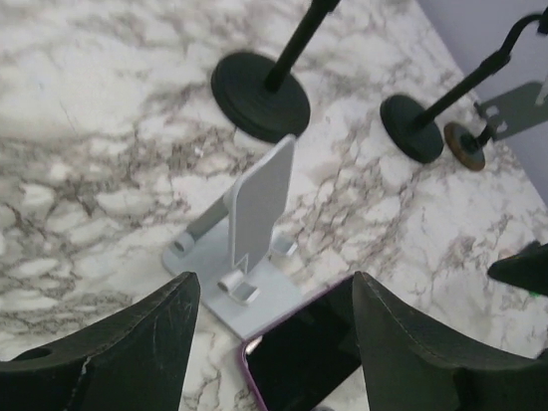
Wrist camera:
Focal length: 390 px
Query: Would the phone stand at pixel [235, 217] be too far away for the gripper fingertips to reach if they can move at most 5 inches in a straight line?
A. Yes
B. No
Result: B
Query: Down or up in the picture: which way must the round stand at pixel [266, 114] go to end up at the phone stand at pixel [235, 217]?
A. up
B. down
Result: B
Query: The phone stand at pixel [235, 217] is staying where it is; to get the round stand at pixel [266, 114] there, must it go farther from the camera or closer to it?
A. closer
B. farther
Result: A
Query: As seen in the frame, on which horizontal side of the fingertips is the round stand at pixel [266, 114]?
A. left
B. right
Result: A
